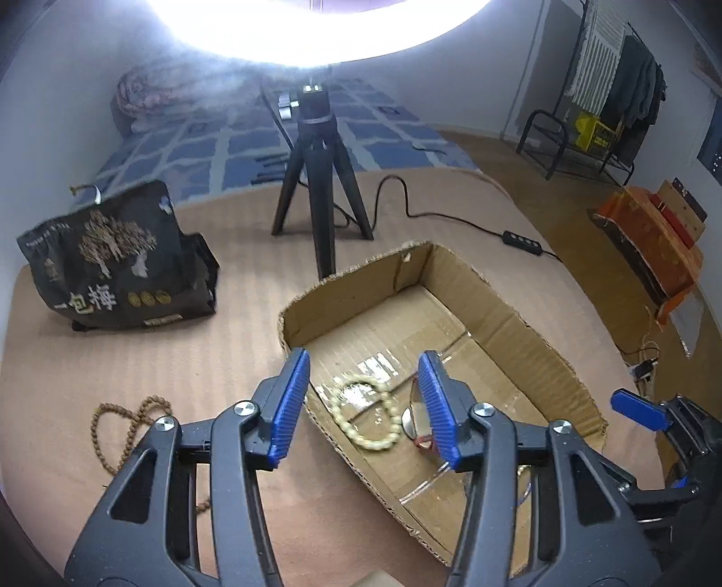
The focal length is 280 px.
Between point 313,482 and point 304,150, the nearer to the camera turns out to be point 313,482.
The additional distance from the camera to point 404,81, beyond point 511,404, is 102 centimeters.
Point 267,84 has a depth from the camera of 70 centimeters.
